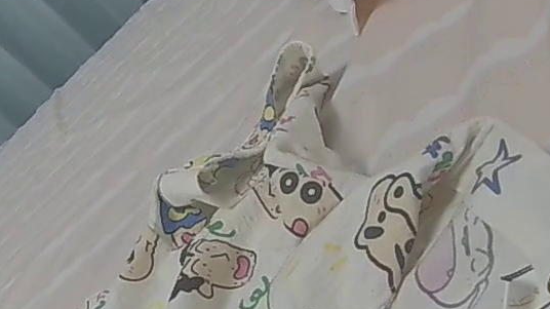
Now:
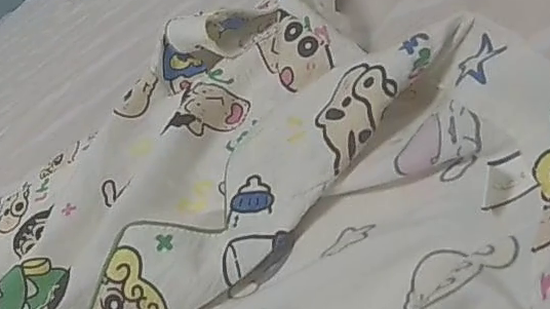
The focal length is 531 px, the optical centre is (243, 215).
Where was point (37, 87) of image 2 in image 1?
[40, 231]
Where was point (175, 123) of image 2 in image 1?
[183, 288]
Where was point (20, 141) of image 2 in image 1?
[29, 293]
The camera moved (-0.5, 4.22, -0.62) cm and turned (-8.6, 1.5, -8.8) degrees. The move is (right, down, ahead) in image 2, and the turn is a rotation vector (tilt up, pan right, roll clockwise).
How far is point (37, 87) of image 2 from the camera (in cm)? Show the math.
Same point in image 1: (40, 231)
Lens distortion: too large to triangulate
Depth by eye ≈ 60.2 cm
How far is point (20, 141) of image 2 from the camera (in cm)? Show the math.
Same point in image 1: (29, 293)
Lens distortion: too large to triangulate
Depth by eye ≈ 51.0 cm
